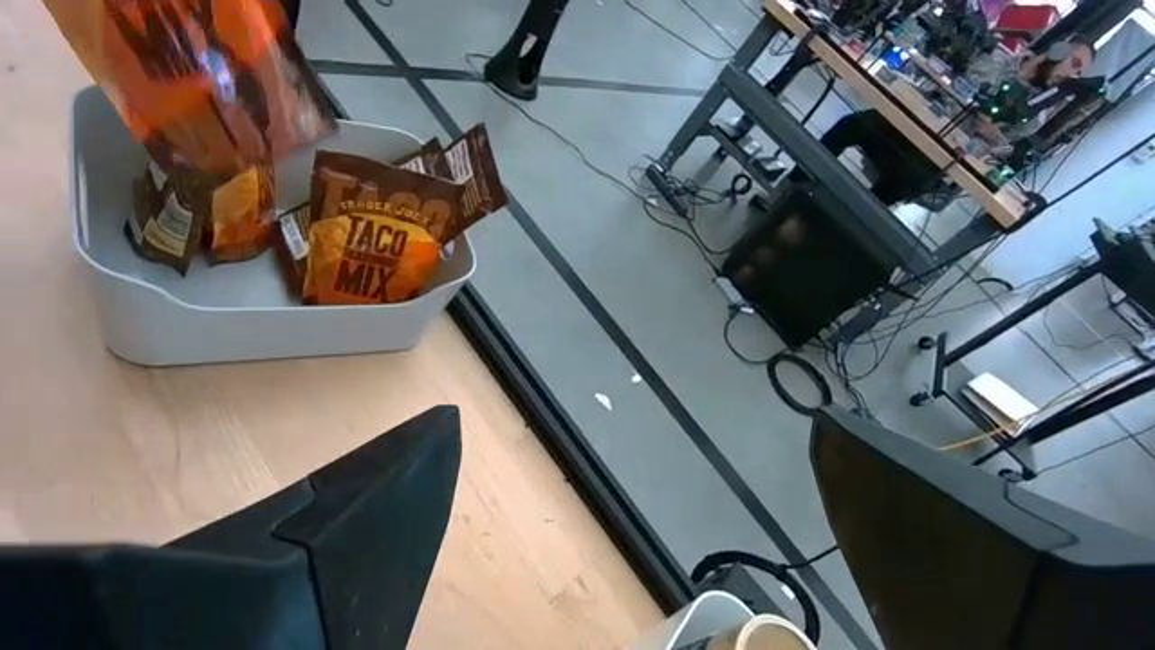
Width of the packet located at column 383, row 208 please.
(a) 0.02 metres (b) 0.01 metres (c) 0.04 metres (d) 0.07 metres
d
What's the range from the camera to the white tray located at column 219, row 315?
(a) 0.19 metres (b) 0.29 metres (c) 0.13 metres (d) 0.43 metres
b
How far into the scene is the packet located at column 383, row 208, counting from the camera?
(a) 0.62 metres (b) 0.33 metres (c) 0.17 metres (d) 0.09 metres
b
